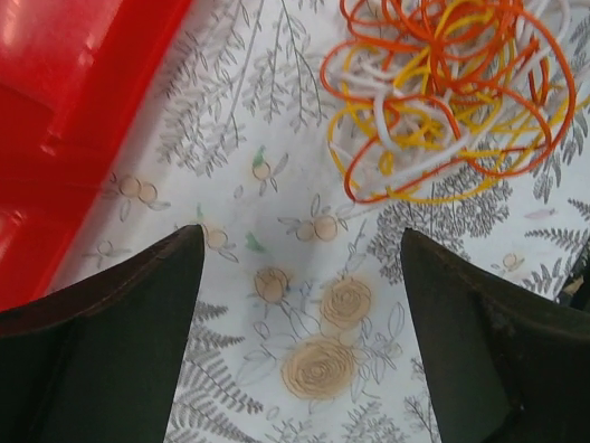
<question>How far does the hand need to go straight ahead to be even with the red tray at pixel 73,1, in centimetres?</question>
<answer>8.1</answer>
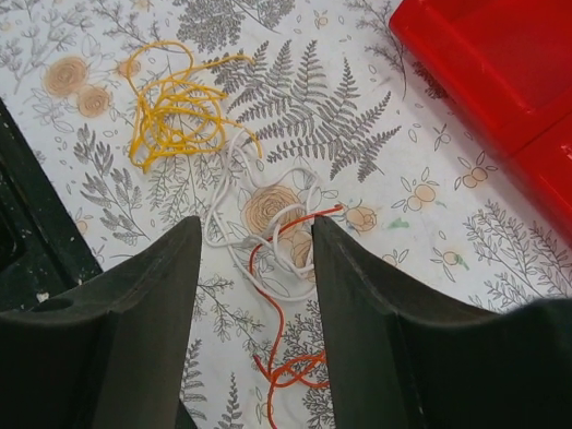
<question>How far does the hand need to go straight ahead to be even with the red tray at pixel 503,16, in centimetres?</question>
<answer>20.5</answer>
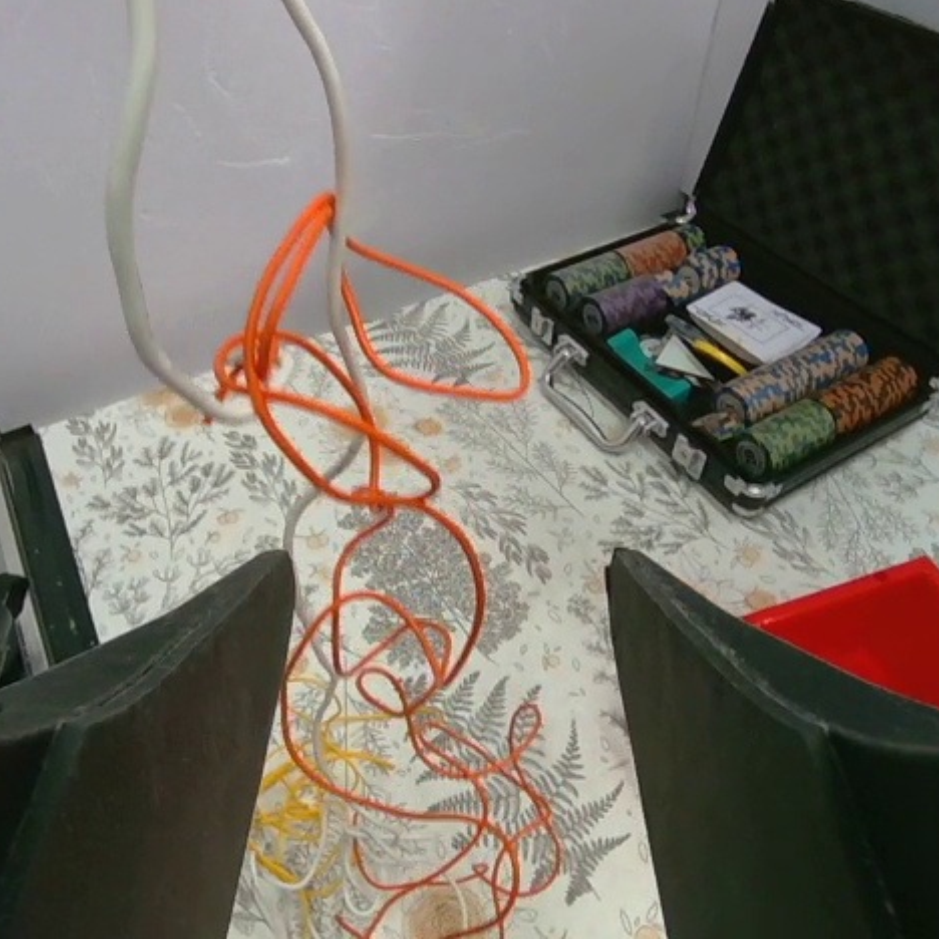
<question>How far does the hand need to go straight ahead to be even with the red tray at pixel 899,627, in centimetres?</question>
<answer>13.8</answer>
